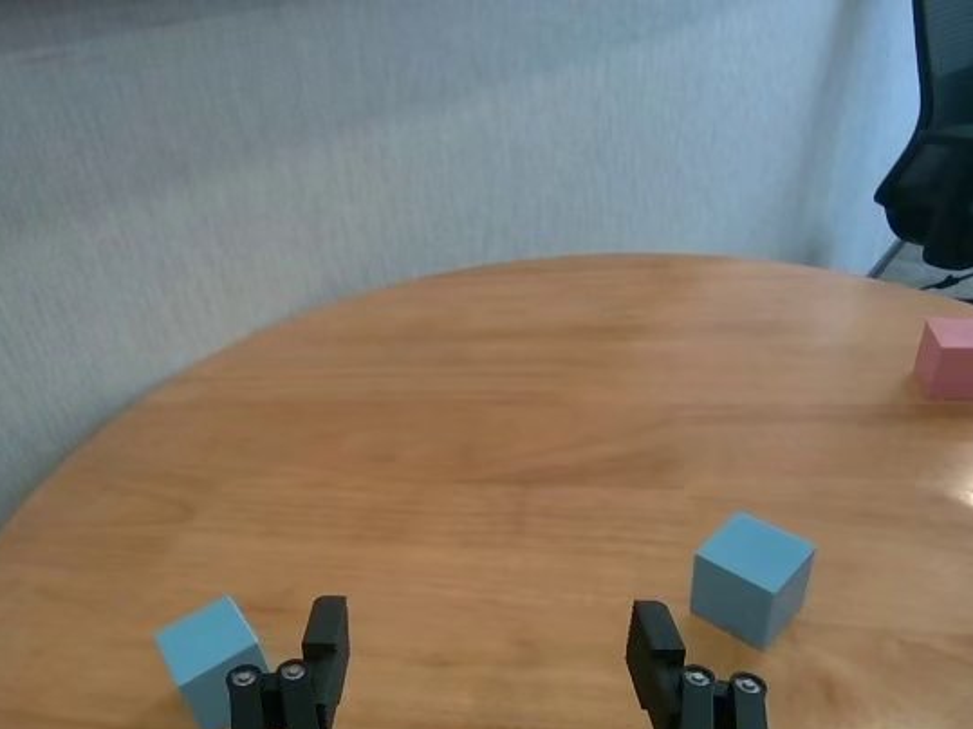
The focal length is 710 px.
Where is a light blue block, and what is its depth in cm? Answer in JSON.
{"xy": [210, 641], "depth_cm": 24.8}
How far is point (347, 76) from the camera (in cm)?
54.3
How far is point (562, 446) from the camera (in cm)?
37.0
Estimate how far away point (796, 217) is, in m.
1.455
